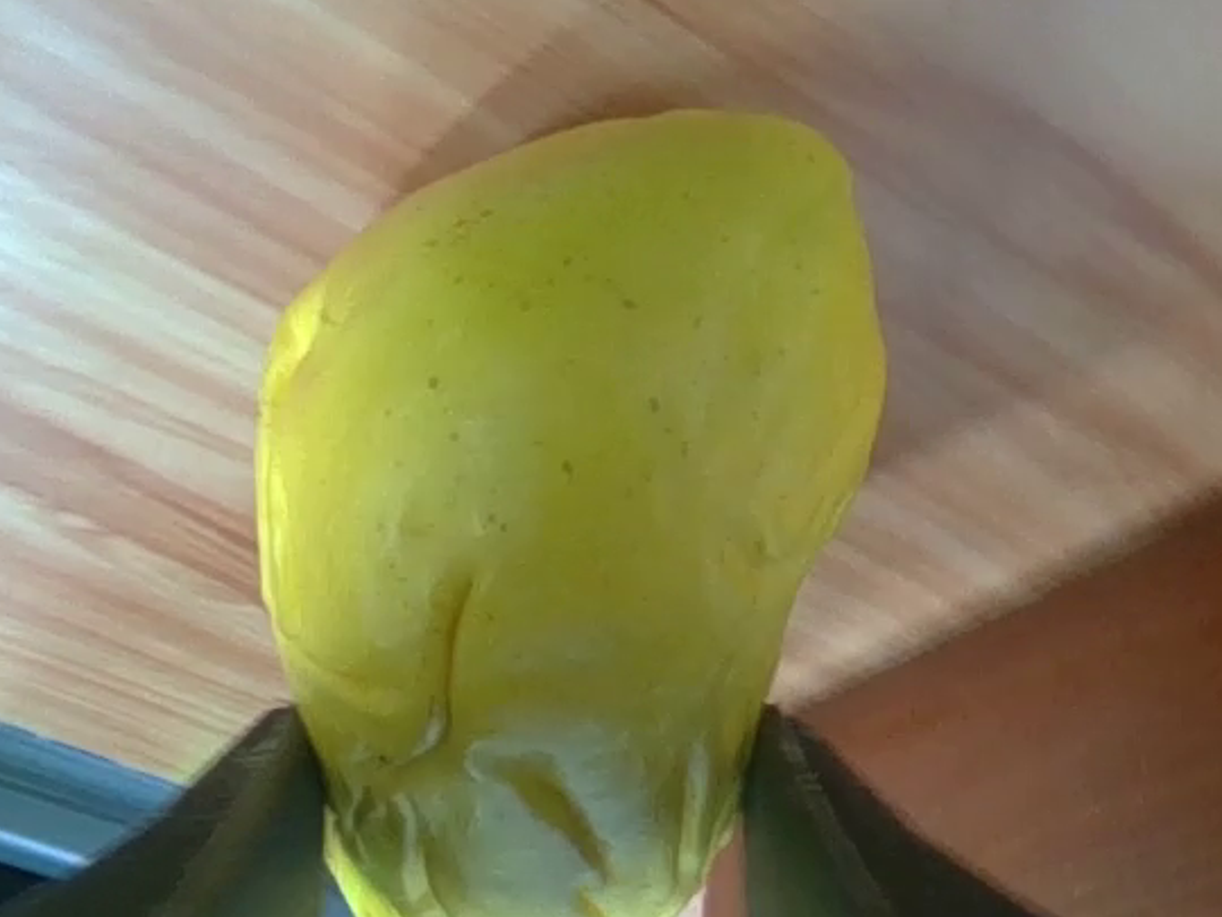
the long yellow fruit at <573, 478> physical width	5.1 centimetres
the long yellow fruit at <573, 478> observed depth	11.1 centimetres
